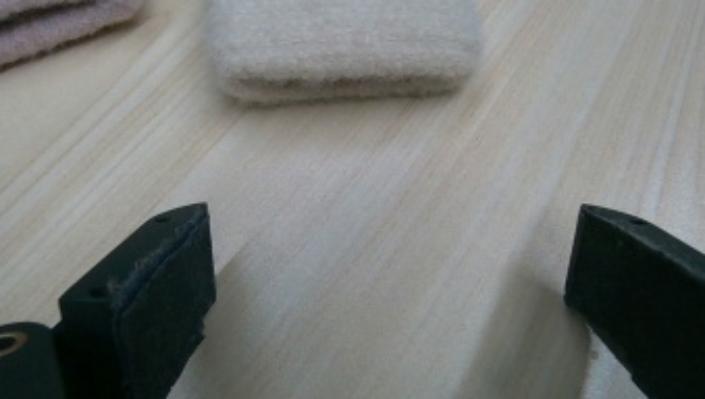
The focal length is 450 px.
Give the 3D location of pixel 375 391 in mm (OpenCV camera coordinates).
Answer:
(5, 40, 94)

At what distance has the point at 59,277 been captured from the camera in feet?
0.345

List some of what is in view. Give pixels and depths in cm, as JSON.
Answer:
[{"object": "pink cuff", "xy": [13, 5], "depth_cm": 12.3}, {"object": "cream cuff", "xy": [348, 23], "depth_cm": 11.7}]

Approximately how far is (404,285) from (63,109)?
108 millimetres

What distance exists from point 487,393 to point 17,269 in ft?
0.365

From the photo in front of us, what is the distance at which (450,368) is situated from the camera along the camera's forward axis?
0.316ft

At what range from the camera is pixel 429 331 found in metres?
0.100

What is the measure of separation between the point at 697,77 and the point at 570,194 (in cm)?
6.3

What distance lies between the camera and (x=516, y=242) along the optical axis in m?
0.110

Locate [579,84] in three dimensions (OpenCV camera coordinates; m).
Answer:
(0.067, -0.034, 0.134)

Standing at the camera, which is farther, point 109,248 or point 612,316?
point 109,248

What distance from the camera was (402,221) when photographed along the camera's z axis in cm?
11.3

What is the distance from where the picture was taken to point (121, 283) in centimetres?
6.1

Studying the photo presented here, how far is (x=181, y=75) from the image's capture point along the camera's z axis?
0.443ft

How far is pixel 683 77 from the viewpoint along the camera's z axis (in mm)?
135

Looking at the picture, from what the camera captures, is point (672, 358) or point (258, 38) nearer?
point (672, 358)

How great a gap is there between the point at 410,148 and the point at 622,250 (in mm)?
60

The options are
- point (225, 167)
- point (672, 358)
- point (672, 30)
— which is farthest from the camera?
point (672, 30)
